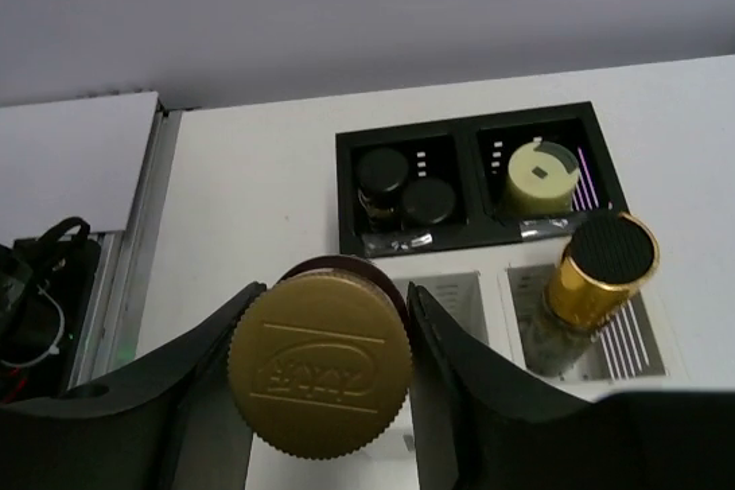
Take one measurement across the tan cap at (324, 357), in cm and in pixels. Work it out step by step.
Physical span ≈ 2.9 cm
Endpoints: (227, 372), (410, 345)
Span in the image = sqrt((410 - 227)^2 + (372 - 345)^2) = 185 px
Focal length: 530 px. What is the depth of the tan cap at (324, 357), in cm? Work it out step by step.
Depth = focal length * physical span / span in the image = 530 * 2.9 / 185 = 8.3 cm
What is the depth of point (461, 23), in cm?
55.3
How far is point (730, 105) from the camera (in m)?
0.512
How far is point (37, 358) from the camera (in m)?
0.458
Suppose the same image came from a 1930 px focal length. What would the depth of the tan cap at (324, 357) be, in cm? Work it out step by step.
Depth = focal length * physical span / span in the image = 1930 * 2.9 / 185 = 30.3 cm
